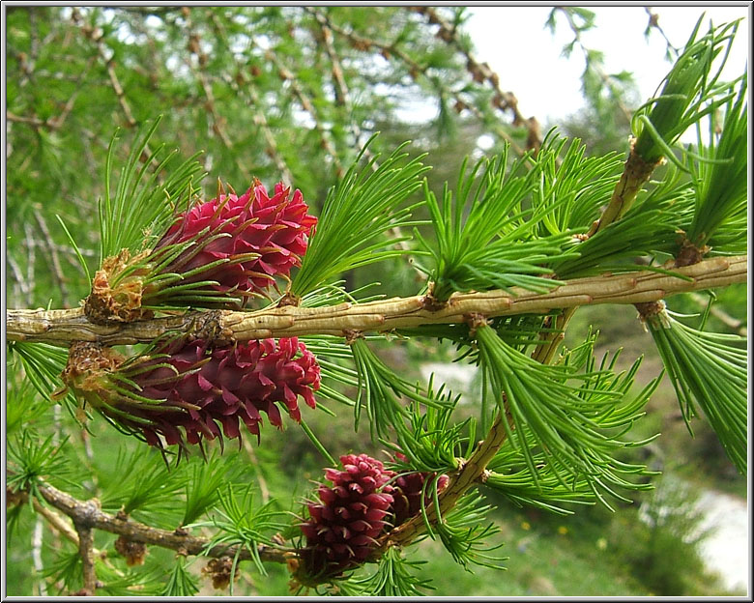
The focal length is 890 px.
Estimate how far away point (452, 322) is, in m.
0.10
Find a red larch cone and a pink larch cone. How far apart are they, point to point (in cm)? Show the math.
Red larch cone: at (346, 517), depth ≈ 11.5 cm
Pink larch cone: at (198, 387), depth ≈ 9.9 cm
Offset in the image plane ≈ 2.4 cm
Depth offset = 11.5 − 9.9 = 1.6 cm
Total distance = √(offset in the image plane² + depth offset²) = √(2.4² + 1.6²) = 2.9 cm
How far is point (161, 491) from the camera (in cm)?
14.5
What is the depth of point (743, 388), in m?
0.10
